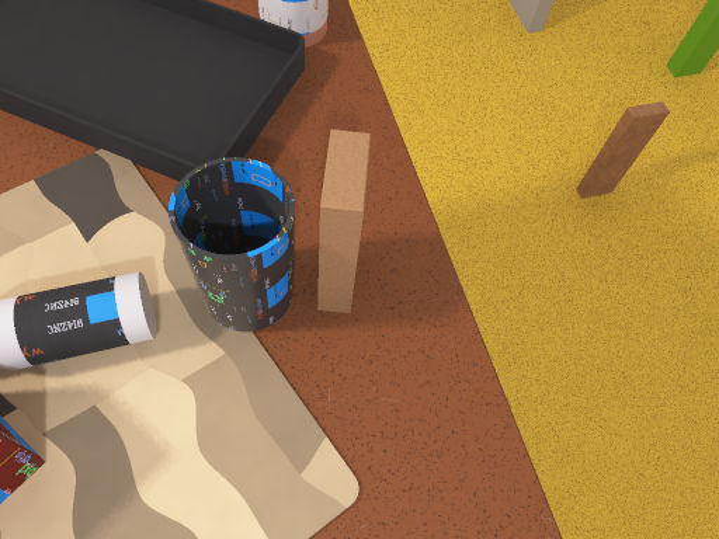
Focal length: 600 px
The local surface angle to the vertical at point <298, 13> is 0°.
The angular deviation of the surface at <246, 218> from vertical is 2°.
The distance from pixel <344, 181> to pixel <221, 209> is 105 mm.
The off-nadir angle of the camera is 30°.
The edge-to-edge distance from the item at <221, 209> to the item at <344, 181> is 16 mm.
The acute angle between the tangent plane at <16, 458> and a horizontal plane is 90°.
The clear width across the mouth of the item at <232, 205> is 66 mm.
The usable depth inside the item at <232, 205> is 103 mm.
